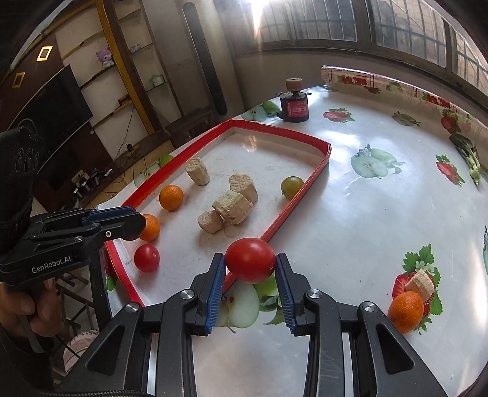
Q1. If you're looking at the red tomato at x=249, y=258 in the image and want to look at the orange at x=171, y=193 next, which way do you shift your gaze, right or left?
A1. left

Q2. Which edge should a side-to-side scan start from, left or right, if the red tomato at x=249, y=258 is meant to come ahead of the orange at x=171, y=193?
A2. right

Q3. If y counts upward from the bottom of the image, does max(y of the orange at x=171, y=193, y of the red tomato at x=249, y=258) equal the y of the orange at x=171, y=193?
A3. yes

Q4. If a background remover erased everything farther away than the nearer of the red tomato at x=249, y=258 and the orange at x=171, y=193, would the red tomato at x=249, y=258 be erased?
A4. no

